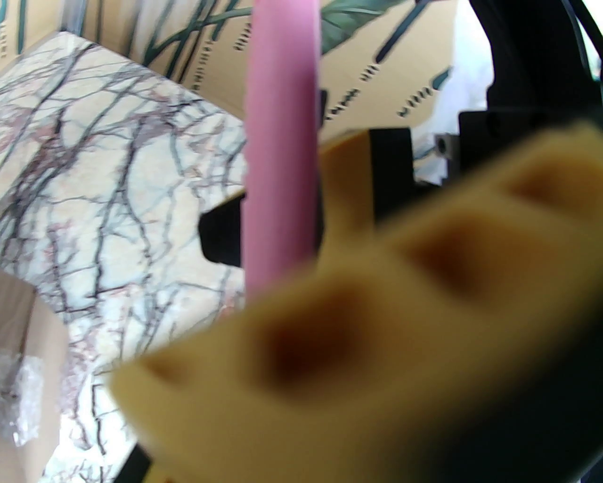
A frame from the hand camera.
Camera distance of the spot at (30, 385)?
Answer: 117 millimeters
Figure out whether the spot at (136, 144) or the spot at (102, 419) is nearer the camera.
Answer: the spot at (102, 419)
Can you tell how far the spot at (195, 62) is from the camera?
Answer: 468 millimeters
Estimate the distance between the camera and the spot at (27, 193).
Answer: 275 millimeters
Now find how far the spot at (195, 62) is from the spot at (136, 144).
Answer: 203 millimeters
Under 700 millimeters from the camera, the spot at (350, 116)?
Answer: yep
